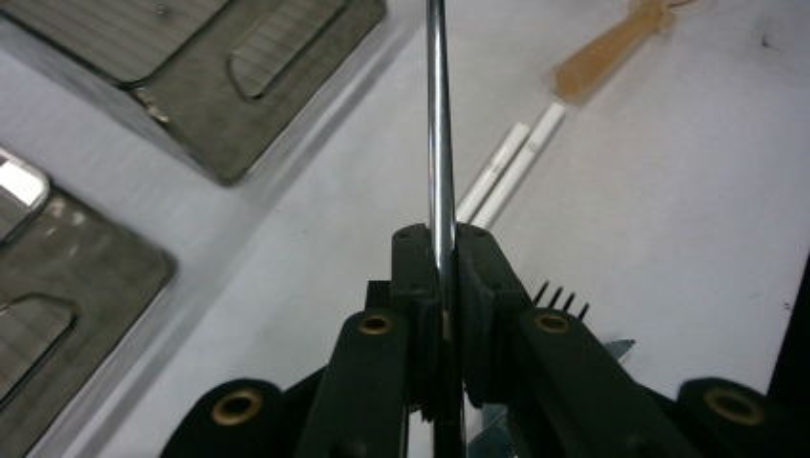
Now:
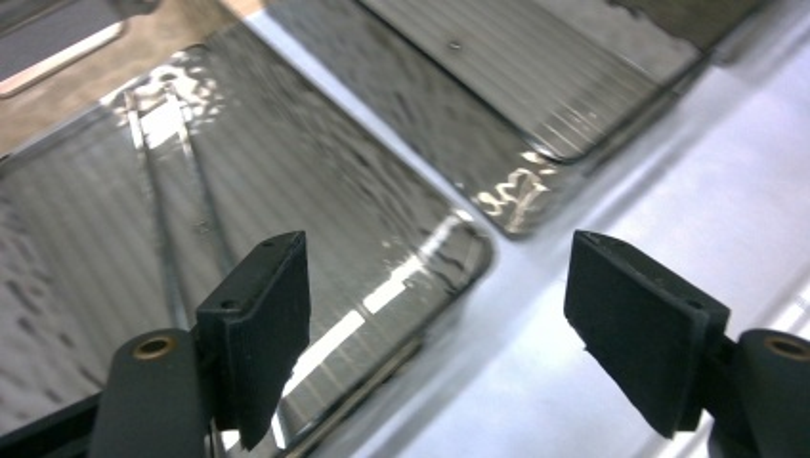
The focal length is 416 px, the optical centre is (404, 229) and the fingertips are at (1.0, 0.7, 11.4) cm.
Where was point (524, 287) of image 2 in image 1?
[241, 227]
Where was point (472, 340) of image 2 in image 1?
[191, 293]
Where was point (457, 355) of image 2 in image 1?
[176, 312]
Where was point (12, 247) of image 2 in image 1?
out of view
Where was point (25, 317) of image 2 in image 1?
out of view
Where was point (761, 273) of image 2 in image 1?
[467, 150]
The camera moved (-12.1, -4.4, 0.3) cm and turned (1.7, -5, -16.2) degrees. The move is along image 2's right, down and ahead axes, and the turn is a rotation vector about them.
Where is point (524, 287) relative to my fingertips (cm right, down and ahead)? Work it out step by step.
Match in image 1: (241, 227)
Lens distortion: small
Without the rotation = (241, 227) rotated by (-1.7, 5, 16.2) degrees = (286, 200)
Parallax in x = 286 - 524 = -238 px
Pixels from centre = 286 - 404 = -118 px
Depth = (focal length * move right - pixels from centre * move ahead) / parallax = (416 * (-12.1) - (-118) * 0.3) / (-238) = (-5033.6 - (-35.4)) / (-238) = -4998.2 / (-238) = 21.0 cm
Right of the camera = (x - centre x) * depth / focal length = (524 - 404) * 21.0 / 416 = 6.1 cm
Down from the camera = (y - centre y) * depth / focal length = (287 - 229) * 21.0 / 416 = 2.9 cm
From the fingertips = (right, down, depth) - fingertips = (6.1, 2.9, 21.0) - (1.0, 0.7, 11.4) = (5.1, 2.2, 9.6) cm
Between the fingers? no
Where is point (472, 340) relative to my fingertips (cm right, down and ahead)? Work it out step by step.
Match in image 1: (191, 293)
Lens distortion: small
Without the rotation = (191, 293) rotated by (-1.7, 5, 16.2) degrees = (223, 248)
Parallax in x = 223 - 472 = -249 px
Pixels from centre = 223 - 404 = -181 px
Depth = (focal length * move right - pixels from centre * move ahead) / parallax = (416 * (-12.1) - (-181) * 0.3) / (-249) = (-5033.6 - (-54.3)) / (-249) = -4979.3 / (-249) = 20.0 cm
Right of the camera = (x - centre x) * depth / focal length = (472 - 404) * 20.0 / 416 = 3.3 cm
Down from the camera = (y - centre y) * depth / focal length = (340 - 229) * 20.0 / 416 = 5.3 cm
From the fingertips = (right, down, depth) - fingertips = (3.3, 5.3, 20.0) - (1.0, 0.7, 11.4) = (2.3, 4.6, 8.6) cm
Between the fingers? no
